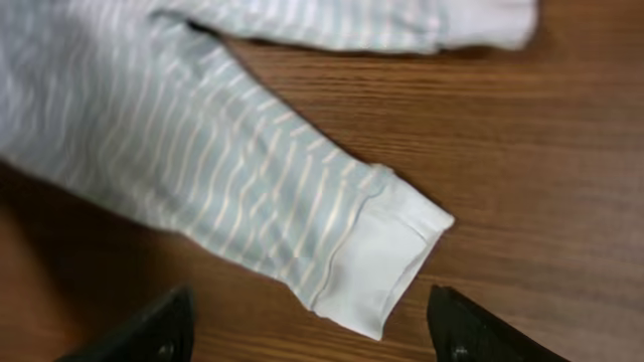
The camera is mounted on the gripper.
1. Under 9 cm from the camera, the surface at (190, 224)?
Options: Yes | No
No
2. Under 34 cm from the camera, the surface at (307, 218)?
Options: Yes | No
Yes
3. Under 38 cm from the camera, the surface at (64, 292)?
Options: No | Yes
Yes
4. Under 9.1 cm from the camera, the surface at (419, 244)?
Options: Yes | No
No
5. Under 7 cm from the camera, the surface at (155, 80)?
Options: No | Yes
No
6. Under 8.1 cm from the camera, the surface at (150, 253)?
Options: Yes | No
No
